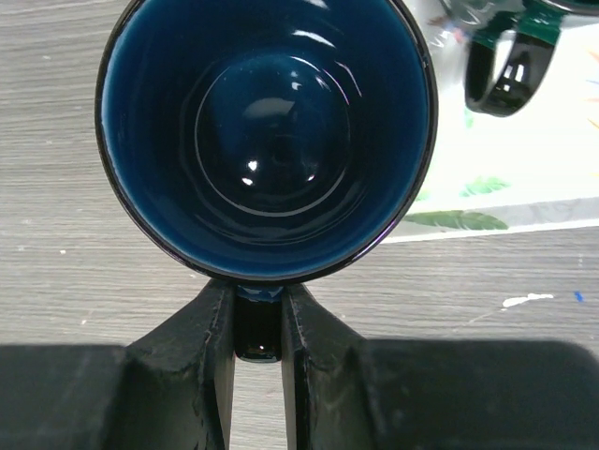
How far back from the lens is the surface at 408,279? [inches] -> Roughly 10.2 inches from the viewpoint.
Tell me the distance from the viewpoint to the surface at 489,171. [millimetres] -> Roughly 233 millimetres from the viewpoint.
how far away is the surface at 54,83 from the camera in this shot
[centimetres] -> 24.6 centimetres or so.
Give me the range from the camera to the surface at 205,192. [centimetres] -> About 13.7 centimetres.
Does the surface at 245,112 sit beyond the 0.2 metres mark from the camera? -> no
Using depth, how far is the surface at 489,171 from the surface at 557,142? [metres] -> I'd say 0.036 metres.
